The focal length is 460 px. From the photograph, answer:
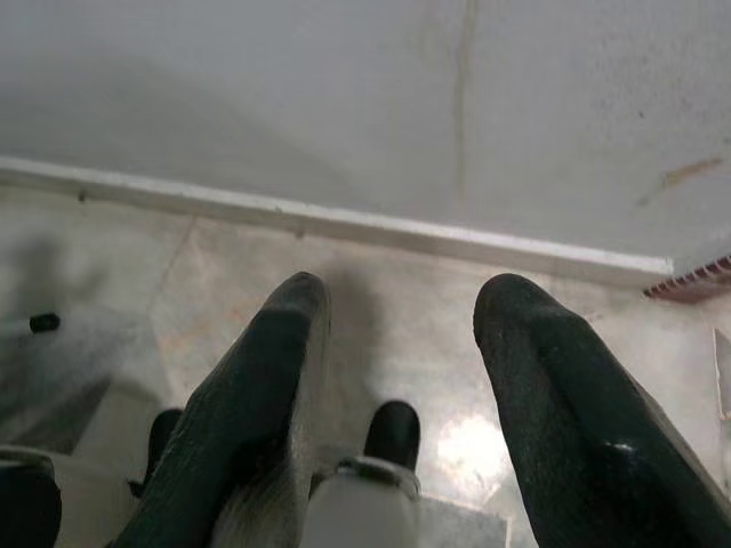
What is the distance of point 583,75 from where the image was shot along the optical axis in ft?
0.975

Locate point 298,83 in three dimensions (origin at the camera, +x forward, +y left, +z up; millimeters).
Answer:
(365, 51, 149)

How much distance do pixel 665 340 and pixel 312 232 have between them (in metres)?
0.515

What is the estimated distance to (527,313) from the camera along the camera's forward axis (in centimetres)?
7.9

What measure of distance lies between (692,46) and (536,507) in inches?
11.66

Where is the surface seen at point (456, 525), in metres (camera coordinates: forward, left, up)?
(0.599, -0.120, -0.328)

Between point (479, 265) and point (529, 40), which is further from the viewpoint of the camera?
point (479, 265)

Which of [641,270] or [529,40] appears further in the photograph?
[641,270]

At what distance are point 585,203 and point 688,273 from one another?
193 millimetres

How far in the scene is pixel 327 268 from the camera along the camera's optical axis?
0.701 meters

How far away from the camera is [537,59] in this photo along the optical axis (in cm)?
29.2

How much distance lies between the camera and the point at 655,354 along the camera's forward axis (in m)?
0.620

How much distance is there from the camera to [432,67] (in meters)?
0.318

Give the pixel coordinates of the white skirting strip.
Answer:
[342, 224]

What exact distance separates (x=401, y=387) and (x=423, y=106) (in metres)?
0.411

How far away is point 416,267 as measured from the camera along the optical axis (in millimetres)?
684

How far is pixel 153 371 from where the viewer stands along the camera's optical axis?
2.292ft

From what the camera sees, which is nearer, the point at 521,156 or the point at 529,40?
the point at 529,40
